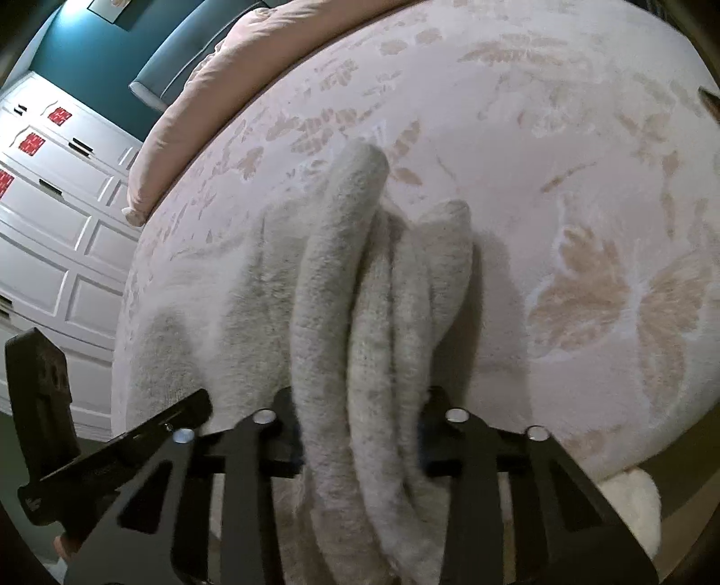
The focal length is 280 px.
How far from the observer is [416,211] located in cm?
17.6

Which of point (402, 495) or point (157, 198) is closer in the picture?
point (402, 495)

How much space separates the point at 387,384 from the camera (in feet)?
0.28

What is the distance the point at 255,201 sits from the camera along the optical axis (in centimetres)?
30.9

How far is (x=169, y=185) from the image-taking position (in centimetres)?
76.4

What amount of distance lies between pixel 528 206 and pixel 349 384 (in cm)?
13.9

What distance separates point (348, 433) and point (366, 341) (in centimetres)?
3.1

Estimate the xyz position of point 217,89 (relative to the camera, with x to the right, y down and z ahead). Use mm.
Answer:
(-408, -581, 552)

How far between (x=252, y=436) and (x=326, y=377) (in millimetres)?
30

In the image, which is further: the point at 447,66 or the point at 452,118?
the point at 447,66

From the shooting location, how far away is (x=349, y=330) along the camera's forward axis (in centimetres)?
9.3

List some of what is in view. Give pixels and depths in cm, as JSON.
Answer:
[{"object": "pink pillow", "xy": [203, 95], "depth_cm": 55.2}]

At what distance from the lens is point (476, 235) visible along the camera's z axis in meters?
0.15

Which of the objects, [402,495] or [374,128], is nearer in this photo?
[402,495]

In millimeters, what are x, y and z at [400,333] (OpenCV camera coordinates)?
(13, 13, 92)

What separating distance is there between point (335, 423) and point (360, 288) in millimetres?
46

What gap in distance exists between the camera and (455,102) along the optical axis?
0.20 meters

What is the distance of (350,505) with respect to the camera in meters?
0.07
